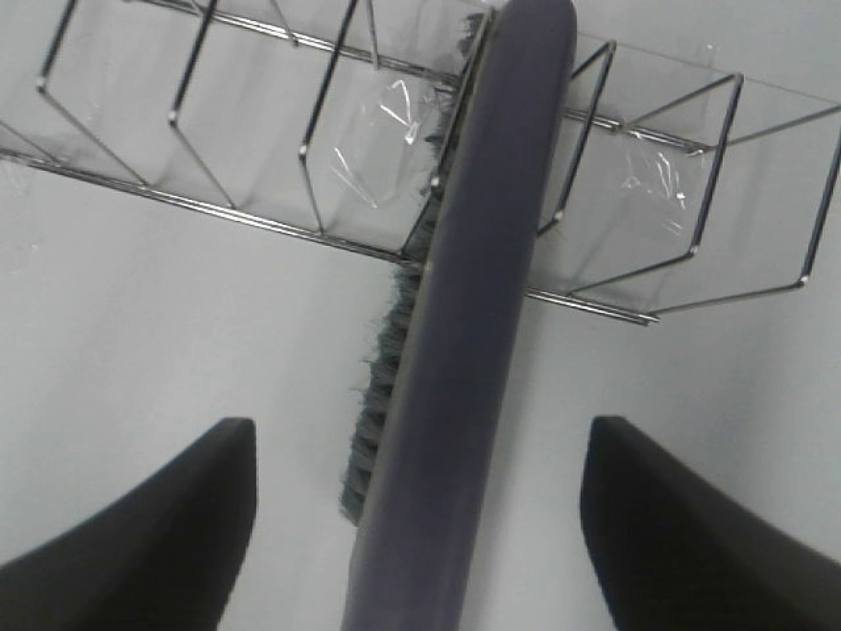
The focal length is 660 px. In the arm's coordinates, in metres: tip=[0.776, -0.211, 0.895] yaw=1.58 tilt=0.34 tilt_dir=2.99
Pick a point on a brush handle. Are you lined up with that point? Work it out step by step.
Brush handle: pixel (410, 565)
Spot straight below the gripper: (403, 399)
Error right in the image ≈ 0.001 m
Error up in the image ≈ -0.039 m
Image right, in the arm's axes = (cos(yaw), sin(yaw)) = (cos(1.58), sin(1.58)) = (-0.009, 1.000)
Image up, in the arm's axes = (-sin(yaw), cos(yaw)) = (-1.000, -0.009)
Move = error right × image right + error up × image up = 0.001 × (-0.009, 1.000) + (-0.039) × (-1.000, -0.009) = (0.039, 0.001) m
New position = tip + move = (0.776, -0.211) + (0.039, 0.001) = (0.815, -0.210) m
Distance to move = √(0.039² + 0.001²) = 0.039 m
Lined up (within 0.02 m)? 0.039 ≥ 0.02, so no
